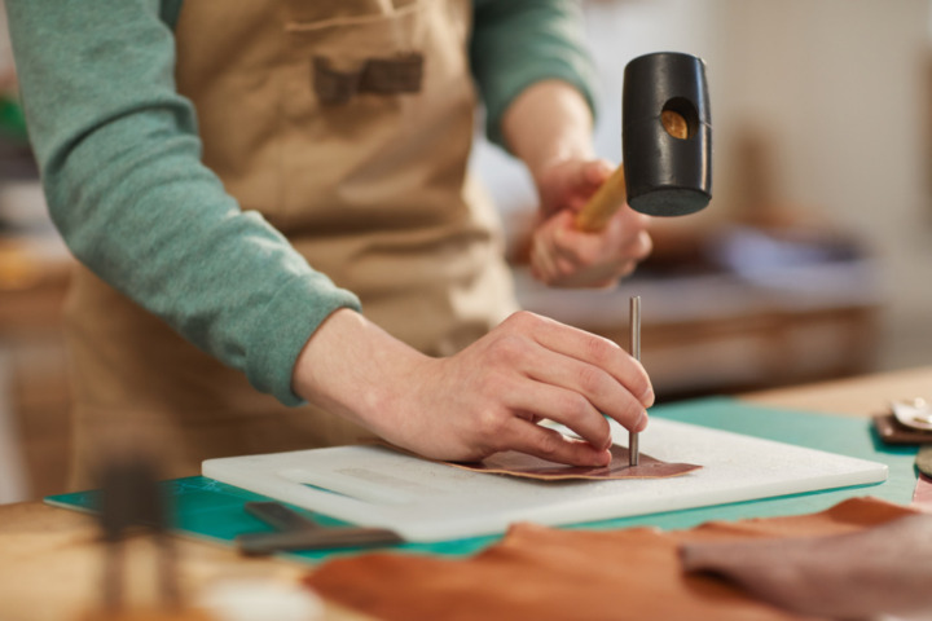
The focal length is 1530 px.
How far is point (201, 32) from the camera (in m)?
0.951
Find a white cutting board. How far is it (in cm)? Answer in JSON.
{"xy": [533, 501], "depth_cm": 72.6}
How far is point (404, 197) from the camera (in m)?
1.028
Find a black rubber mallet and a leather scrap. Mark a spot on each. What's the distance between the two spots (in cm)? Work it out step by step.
Black rubber mallet: pixel (659, 142), depth: about 82.7 cm
Leather scrap: pixel (576, 471), depth: about 78.3 cm
Offset in the image plane: about 17.9 cm
Depth offset = 82.7 - 78.3 = 4.4 cm
Distance = sqrt(offset in the image plane^2 + depth offset^2) = sqrt(17.9^2 + 4.4^2) = 18.4 cm
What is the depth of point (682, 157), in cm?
82.7
